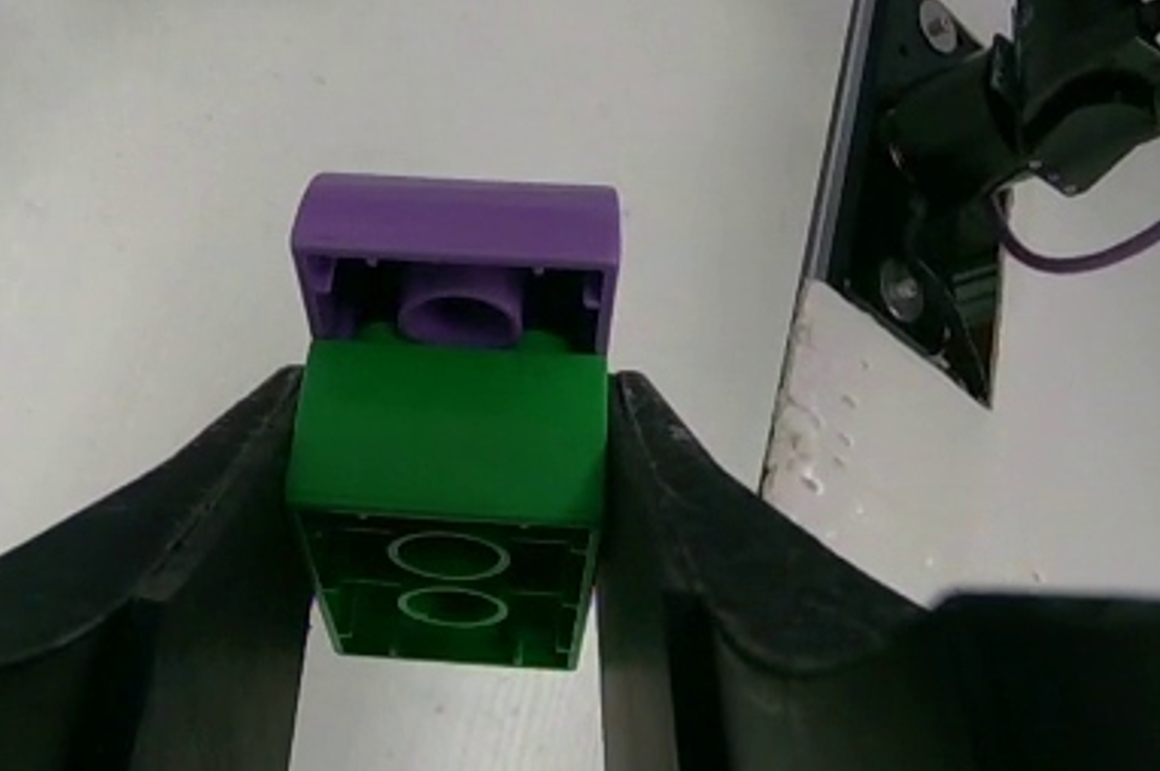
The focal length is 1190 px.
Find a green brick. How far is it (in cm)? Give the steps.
Pixel: (447, 468)
Edges: (288, 489), (601, 504)
Size in the image = √((601 - 288)² + (504 - 489)²) = 313 px
True size ≈ 3.0 cm
Depth = focal length · true size / size in the image = 1190 · 3.0 / 313 = 11.4 cm
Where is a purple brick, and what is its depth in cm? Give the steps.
Pixel: (475, 265)
Edges: (292, 254), (613, 269)
Size in the image = √((613 - 292)² + (269 - 254)²) = 321 px
True size ≈ 3.0 cm
Depth = focal length · true size / size in the image = 1190 · 3.0 / 321 = 11.1 cm
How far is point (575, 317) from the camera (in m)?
0.124
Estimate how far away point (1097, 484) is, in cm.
59.2
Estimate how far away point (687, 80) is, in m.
0.495
